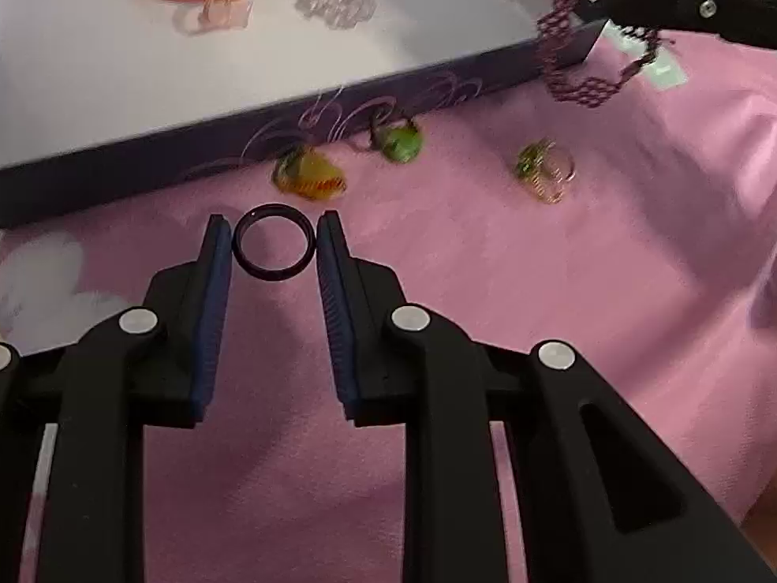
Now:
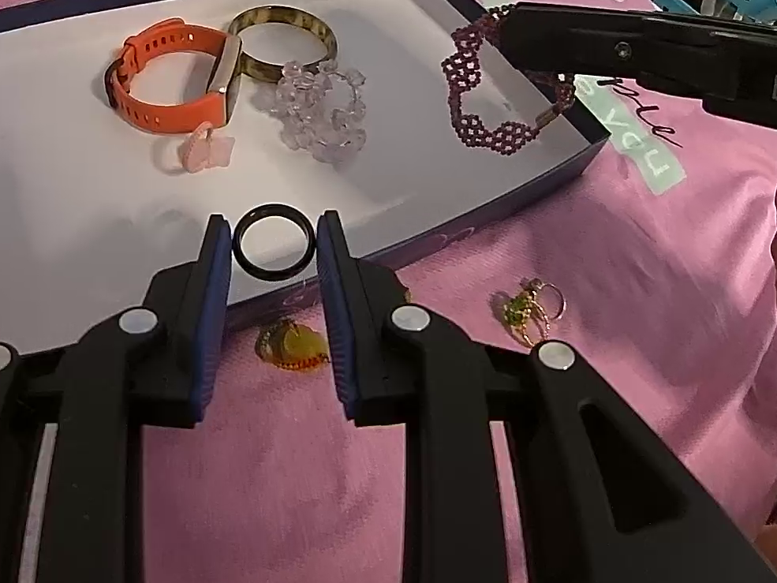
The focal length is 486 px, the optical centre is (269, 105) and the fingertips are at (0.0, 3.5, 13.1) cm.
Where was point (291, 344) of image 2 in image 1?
[306, 170]
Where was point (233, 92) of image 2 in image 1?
out of view
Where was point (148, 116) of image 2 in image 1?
out of view
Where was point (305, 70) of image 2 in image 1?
out of view
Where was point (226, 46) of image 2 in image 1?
out of view
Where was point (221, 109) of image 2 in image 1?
out of view
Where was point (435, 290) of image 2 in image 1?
[448, 139]
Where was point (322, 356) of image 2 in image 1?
[338, 186]
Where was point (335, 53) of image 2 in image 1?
out of view
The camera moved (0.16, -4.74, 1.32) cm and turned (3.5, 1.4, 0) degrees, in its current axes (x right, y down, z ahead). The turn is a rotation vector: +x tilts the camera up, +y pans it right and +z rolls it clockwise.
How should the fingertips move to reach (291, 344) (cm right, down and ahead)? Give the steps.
Match in image 1: (306, 170)
Lens distortion: too large to triangulate
Estimated depth ≈ 14.6 cm
Right of the camera ≈ 0.7 cm
Down from the camera ≈ 7.9 cm
Offset = (right, down, depth) - fingertips = (0.7, 7.9, 14.6) - (0.0, 3.5, 13.1) = (0.7, 4.4, 1.5) cm
Between the fingers? no
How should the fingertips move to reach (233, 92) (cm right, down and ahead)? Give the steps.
Match in image 1: out of view, so can't triangulate
Estimated depth ≈ 22.2 cm
Right of the camera = (x - centre x) * depth / focal length = (233 - 269) * 22.2 / 486 = -1.6 cm
Down from the camera = (y - centre y) * depth / focal length = (92 - 105) * 22.2 / 486 = -0.6 cm
Offset = (right, down, depth) - fingertips = (-1.6, -0.6, 22.2) - (0.0, 3.5, 13.1) = (-1.6, -4.1, 9.1) cm
Between the fingers? no
